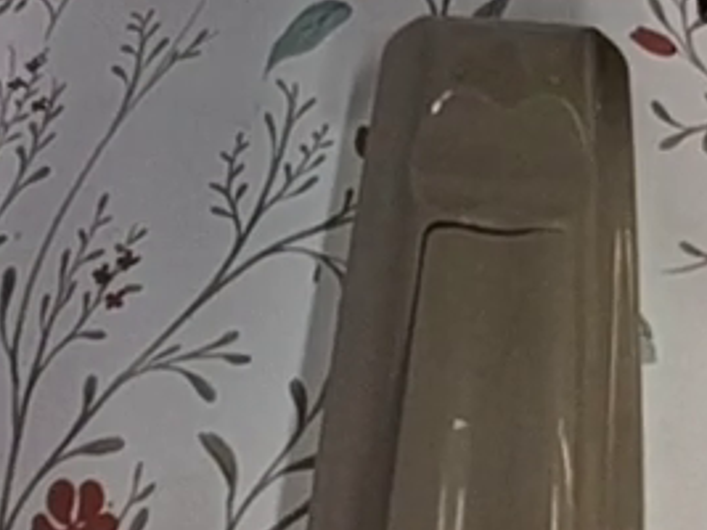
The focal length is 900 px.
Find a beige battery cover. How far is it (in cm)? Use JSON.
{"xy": [477, 462], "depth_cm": 11.5}
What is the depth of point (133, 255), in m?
0.163
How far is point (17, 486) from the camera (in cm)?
13.5
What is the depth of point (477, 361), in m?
0.126
